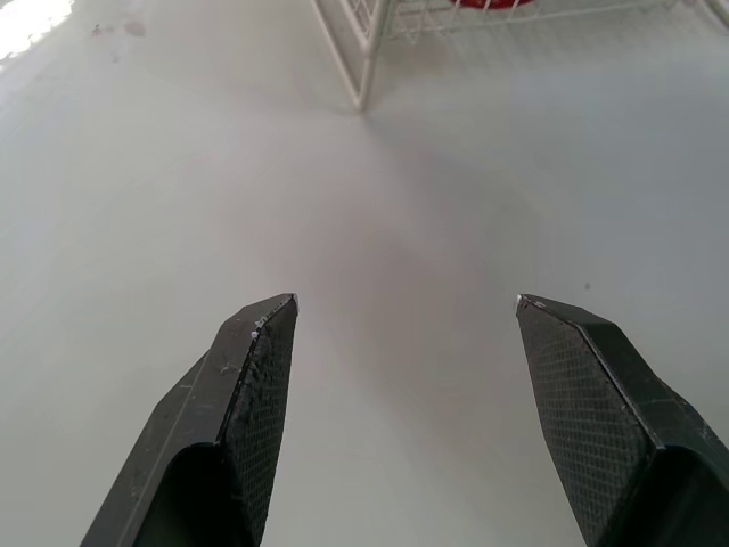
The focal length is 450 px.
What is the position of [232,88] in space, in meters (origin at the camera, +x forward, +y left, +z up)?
(0.189, 0.055, 0.077)

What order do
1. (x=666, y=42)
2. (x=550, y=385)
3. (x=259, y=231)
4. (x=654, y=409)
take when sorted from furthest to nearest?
(x=666, y=42) → (x=259, y=231) → (x=550, y=385) → (x=654, y=409)

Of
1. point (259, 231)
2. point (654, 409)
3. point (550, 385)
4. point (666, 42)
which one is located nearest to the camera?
point (654, 409)

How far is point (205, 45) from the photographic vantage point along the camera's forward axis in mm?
196

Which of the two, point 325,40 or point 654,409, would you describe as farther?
point 325,40

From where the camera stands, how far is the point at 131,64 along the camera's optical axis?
0.615 feet

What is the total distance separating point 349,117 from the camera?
7.61 inches

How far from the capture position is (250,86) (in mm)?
191

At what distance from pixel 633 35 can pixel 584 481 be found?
0.872 ft

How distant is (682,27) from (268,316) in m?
0.303

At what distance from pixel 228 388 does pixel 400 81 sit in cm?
18.0

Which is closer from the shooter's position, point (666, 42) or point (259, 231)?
point (259, 231)

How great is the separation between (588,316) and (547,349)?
1.0 centimetres

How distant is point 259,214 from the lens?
168 millimetres

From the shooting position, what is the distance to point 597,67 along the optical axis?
9.16 inches

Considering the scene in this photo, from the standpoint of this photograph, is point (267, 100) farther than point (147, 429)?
Yes

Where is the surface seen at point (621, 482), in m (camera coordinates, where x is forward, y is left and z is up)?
(0.062, -0.036, -0.029)

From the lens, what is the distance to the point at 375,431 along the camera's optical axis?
0.429 ft

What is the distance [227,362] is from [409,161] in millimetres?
142

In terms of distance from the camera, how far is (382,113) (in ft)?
0.647

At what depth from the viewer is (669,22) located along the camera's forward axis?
10.09 inches

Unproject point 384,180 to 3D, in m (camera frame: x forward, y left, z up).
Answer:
(0.184, -0.008, 0.037)

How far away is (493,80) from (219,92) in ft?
0.418
